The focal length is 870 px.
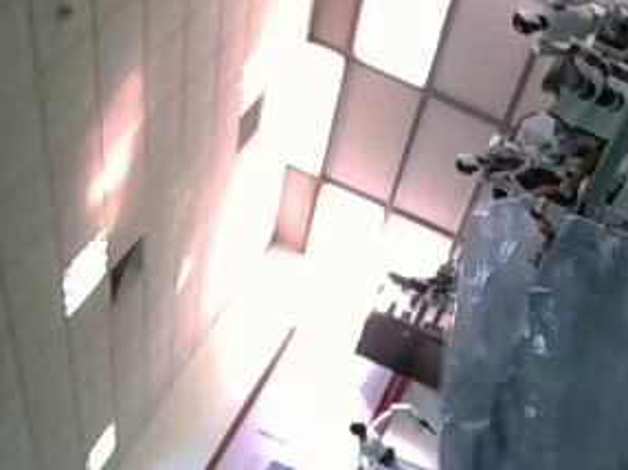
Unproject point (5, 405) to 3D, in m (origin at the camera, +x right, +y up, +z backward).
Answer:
(-2.084, -1.175, -6.140)

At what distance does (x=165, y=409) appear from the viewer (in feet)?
29.239

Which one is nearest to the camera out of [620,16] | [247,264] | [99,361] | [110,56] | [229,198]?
[620,16]

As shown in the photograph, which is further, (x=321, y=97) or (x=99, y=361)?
(x=321, y=97)

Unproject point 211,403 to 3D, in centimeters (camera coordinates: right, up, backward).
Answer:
(-102.8, -172.2, -891.3)

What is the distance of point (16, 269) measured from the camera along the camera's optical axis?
5.635m

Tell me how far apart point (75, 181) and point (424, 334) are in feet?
12.430

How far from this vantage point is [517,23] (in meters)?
5.608

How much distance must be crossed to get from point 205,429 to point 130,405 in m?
0.807

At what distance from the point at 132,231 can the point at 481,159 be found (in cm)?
279.2

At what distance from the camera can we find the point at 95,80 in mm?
5738

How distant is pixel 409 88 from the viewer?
8772mm

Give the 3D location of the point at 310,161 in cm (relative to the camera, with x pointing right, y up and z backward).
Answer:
(-0.9, 78.1, -968.1)

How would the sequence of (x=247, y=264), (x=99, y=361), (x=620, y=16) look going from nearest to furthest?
1. (x=620, y=16)
2. (x=99, y=361)
3. (x=247, y=264)

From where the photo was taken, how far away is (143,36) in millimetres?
6108

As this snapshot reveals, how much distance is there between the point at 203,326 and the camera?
9386 mm

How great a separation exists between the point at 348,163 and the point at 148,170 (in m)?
3.025

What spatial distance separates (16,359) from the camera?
607.9cm

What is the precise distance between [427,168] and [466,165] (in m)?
2.880

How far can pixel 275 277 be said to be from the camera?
9.969 meters

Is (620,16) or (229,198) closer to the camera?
(620,16)

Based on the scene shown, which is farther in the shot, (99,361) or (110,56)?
(99,361)

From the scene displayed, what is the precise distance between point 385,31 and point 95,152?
359.6cm
